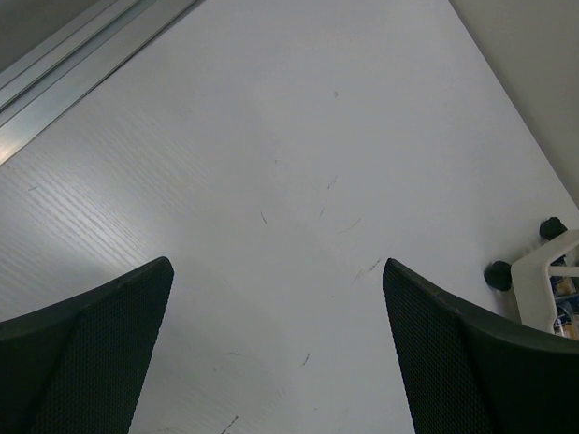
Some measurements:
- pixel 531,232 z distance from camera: 58.9 cm
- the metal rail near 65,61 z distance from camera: 29.6 cm
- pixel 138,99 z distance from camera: 31.0 cm
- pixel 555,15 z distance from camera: 48.7 cm
